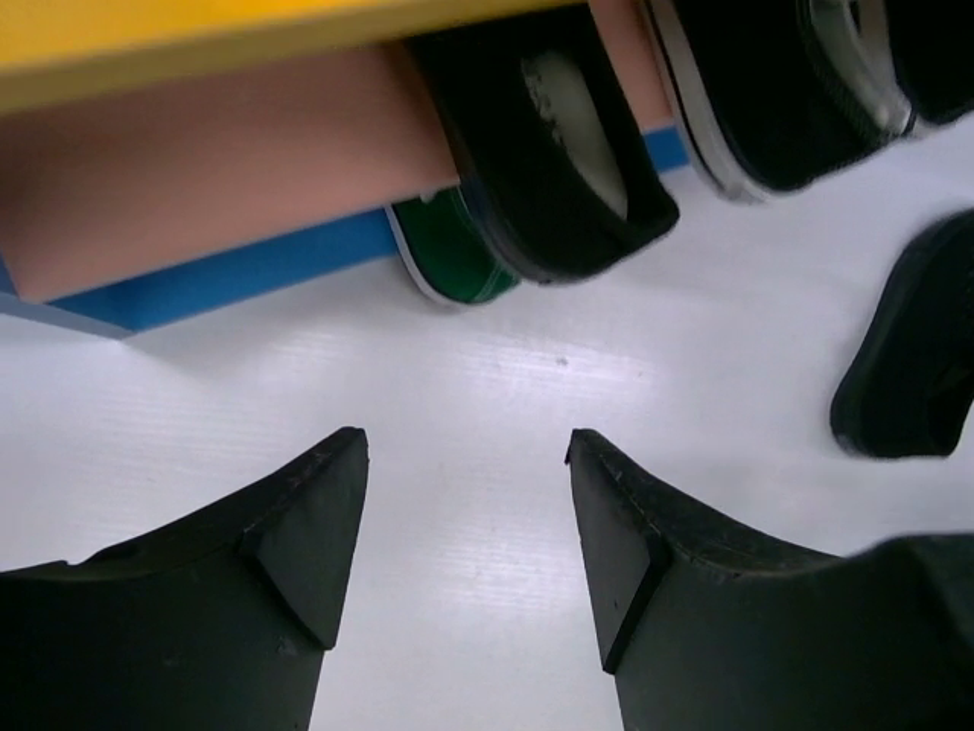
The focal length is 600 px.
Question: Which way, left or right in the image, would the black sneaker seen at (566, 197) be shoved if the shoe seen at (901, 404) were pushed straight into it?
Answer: left

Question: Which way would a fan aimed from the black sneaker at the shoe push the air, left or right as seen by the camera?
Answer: right

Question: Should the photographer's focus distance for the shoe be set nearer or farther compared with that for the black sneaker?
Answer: farther

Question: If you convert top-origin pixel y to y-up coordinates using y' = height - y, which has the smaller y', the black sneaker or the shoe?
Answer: the shoe

